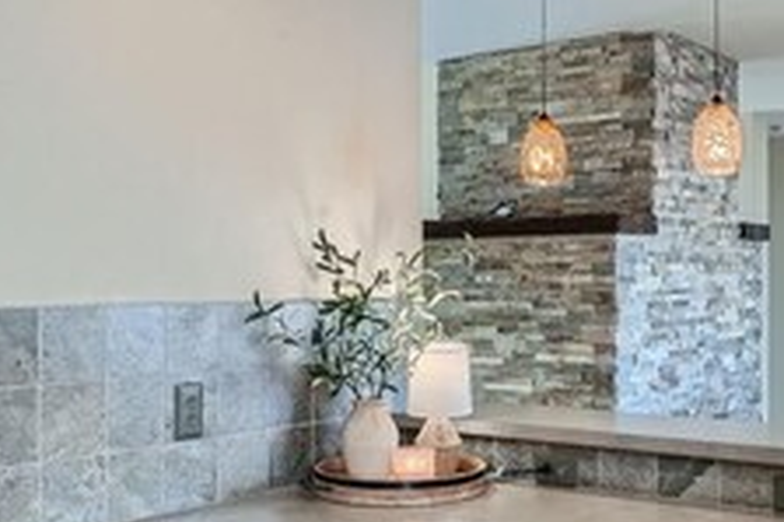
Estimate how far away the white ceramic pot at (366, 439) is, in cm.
257.4
